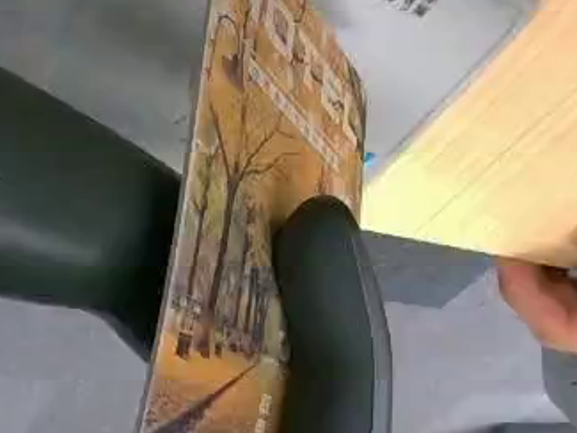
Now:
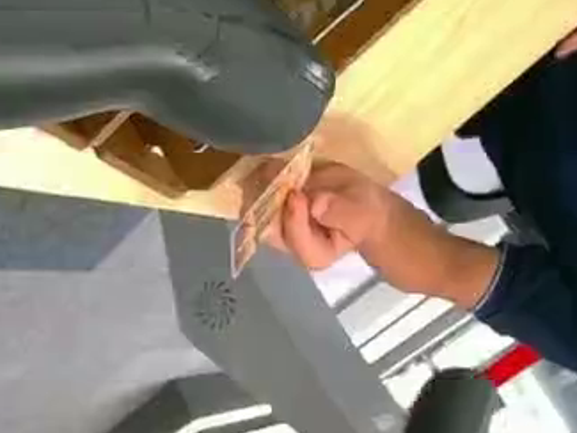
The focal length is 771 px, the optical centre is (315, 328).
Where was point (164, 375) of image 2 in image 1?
[497, 418]
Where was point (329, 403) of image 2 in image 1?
out of view
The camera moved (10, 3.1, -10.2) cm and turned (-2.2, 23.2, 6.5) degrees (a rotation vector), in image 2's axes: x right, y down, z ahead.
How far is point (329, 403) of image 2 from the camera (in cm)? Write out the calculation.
Match in image 1: out of view, so can't triangulate
Depth by eye ≈ 127.0 cm
